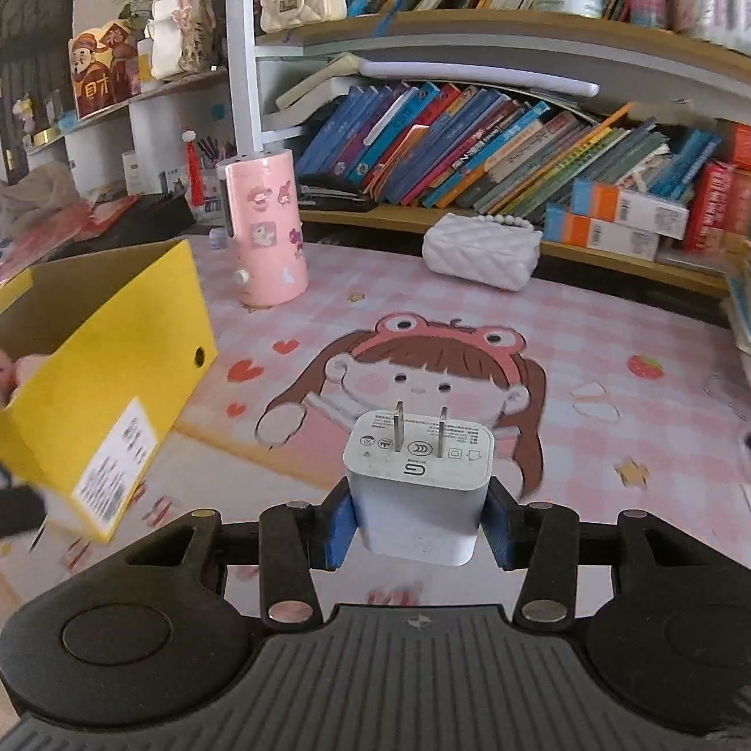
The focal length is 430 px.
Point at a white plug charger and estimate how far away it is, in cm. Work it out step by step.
Location: (421, 497)
Edge pixels: (346, 468), (485, 499)
Apparent size = √((485 - 346)² + (499 - 468)²) = 142 px
True size ≈ 3.7 cm
Depth = focal length × true size / apparent size = 430 × 3.7 / 142 = 11.2 cm
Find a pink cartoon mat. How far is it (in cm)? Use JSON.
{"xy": [432, 370], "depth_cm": 35.1}
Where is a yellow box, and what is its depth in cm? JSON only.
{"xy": [115, 393], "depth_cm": 22.7}
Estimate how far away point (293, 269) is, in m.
0.435
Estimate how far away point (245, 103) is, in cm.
49.3
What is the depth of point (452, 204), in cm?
59.6
